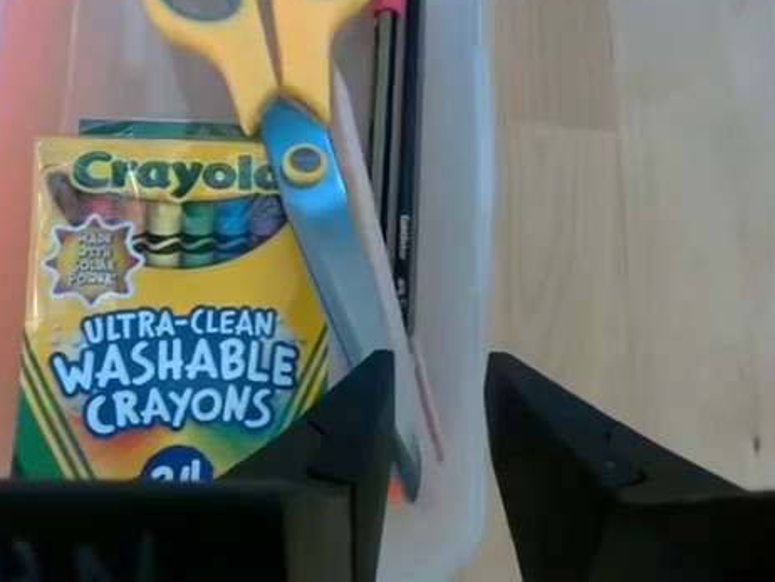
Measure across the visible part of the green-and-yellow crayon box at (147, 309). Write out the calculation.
True size ~ 6.7 cm
Opposite edges: (26, 307), (318, 312)
Apparent size = sqrt((318 - 26)**2 + (312 - 307)**2) = 292 px
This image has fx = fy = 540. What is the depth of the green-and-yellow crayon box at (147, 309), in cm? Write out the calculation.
Depth = focal length * true size / apparent size = 540 * 6.7 / 292 = 12.4 cm
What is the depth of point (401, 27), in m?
0.186
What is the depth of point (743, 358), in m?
0.193
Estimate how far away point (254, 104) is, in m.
0.139
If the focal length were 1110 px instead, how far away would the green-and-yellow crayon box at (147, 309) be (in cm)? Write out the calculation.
Depth = focal length * true size / apparent size = 1110 * 6.7 / 292 = 25.5 cm
